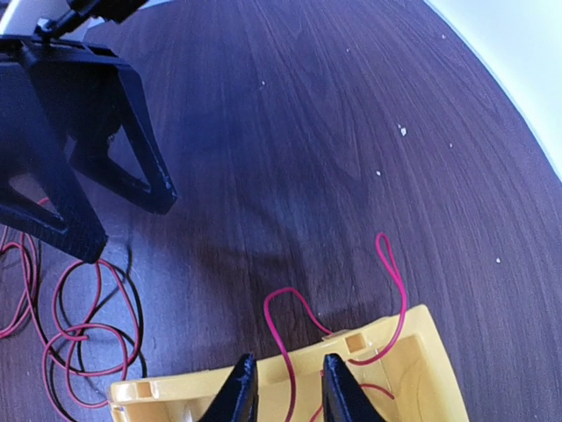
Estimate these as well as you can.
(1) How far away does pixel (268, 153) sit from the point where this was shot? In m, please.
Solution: around 0.240 m
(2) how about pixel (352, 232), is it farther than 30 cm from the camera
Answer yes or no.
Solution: no
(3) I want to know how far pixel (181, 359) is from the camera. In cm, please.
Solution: around 17.3 cm
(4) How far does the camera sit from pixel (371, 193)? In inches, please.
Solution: around 8.7 in
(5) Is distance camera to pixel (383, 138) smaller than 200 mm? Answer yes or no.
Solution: no
